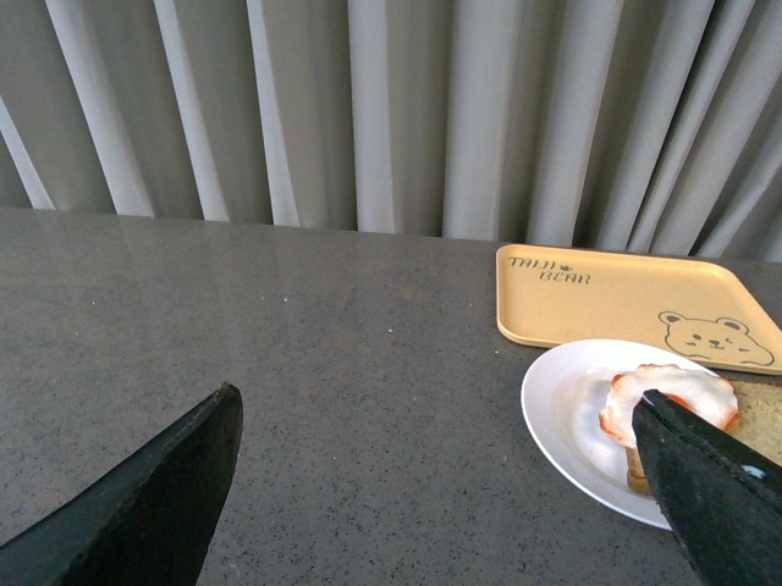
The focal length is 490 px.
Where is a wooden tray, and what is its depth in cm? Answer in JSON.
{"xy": [560, 296], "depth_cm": 59.3}
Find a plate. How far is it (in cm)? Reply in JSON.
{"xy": [566, 385], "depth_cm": 43.5}
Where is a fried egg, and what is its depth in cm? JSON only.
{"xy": [701, 391], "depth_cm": 37.0}
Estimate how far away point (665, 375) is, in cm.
39.4
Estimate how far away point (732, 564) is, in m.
0.08
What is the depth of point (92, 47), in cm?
64.1
